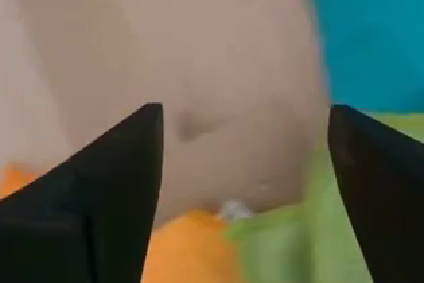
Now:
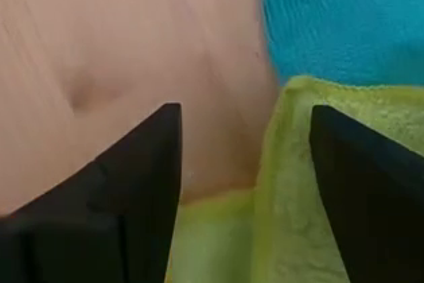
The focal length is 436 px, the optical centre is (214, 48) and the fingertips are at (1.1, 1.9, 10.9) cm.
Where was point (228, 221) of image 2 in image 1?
[294, 226]
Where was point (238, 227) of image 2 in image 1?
[305, 228]
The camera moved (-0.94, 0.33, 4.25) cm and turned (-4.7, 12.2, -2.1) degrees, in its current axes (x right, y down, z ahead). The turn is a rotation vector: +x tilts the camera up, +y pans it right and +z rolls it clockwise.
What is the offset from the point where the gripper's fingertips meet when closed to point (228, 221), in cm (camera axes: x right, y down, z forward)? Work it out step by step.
In image 1: (294, 226)
Lens distortion: small
Corrected for the turn = (294, 226) rotated by (4.7, -12.2, 2.1) degrees = (194, 184)
Shift in y = 184 - 221 = -37 px
Pixels from centre = 184 - 48 = 136 px
Depth = (focal length × move down - pixels from centre × move ahead) / shift = (436 × 0.33 - 136 × 4.25) / (-37) = (143.88 - 578) / (-37) = -434.12 / (-37) = 11.7 cm
Right of the camera = (x - centre x) × depth / focal length = (228 - 214) × 11.7 / 436 = 0.4 cm
Down from the camera = (y - centre y) × depth / focal length = (221 - 48) × 11.7 / 436 = 4.6 cm
Offset = (right, down, depth) - fingertips = (0.4, 4.6, 11.7) - (1.1, 1.9, 10.9) = (-0.7, 2.7, 0.8) cm
Between the fingers? no
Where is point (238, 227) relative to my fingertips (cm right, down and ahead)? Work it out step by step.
In image 1: (305, 228)
Lens distortion: small
Corrected for the turn = (305, 228) rotated by (4.7, -12.2, 2.1) degrees = (204, 186)
Shift in y = 186 - 227 = -41 px
Pixels from centre = 186 - 48 = 138 px
Depth = (focal length × move down - pixels from centre × move ahead) / shift = (436 × 0.33 - 138 × 4.25) / (-41) = (143.88 - 586.5) / (-41) = -442.62 / (-41) = 10.8 cm
Right of the camera = (x - centre x) × depth / focal length = (238 - 214) × 10.8 / 436 = 0.6 cm
Down from the camera = (y - centre y) × depth / focal length = (227 - 48) × 10.8 / 436 = 4.4 cm
Offset = (right, down, depth) - fingertips = (0.6, 4.4, 10.8) - (1.1, 1.9, 10.9) = (-0.5, 2.5, -0.1) cm
Between the fingers? no
